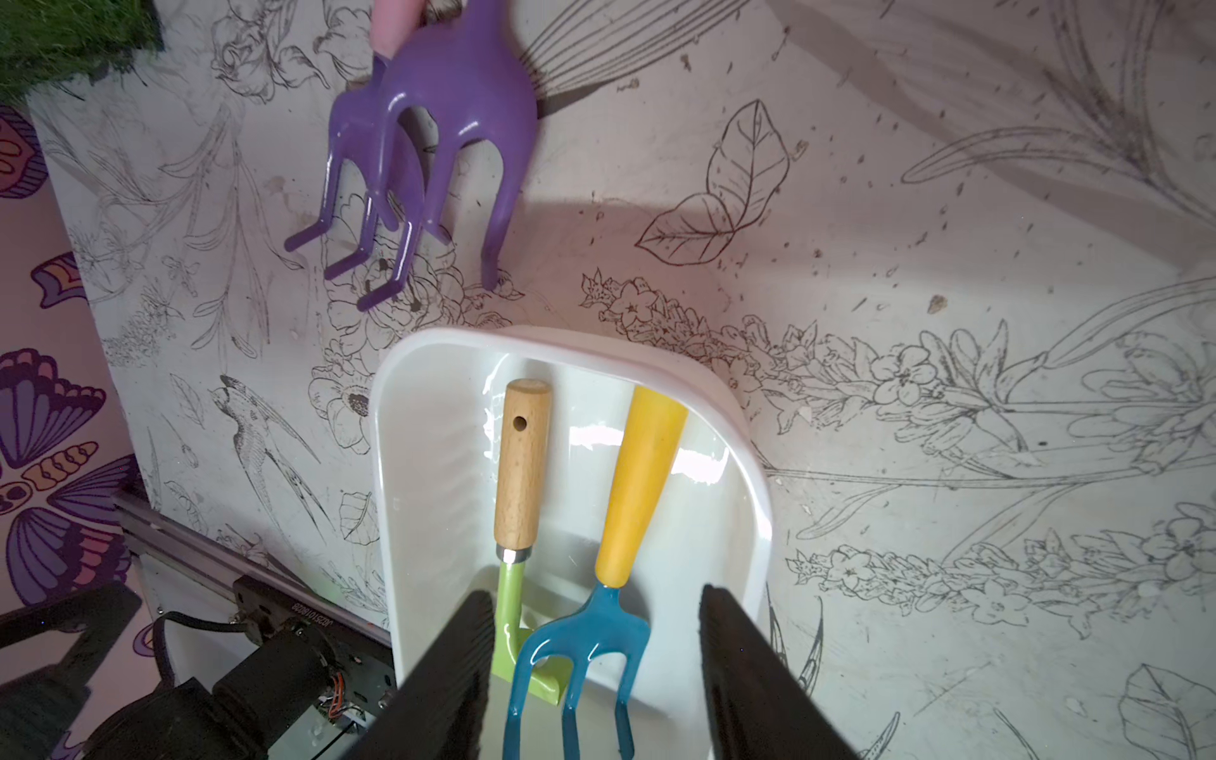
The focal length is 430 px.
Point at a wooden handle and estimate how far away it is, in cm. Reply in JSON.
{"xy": [529, 394], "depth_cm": 20.4}
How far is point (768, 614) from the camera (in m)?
0.211
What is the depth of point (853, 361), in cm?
16.8
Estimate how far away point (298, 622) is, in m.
0.370
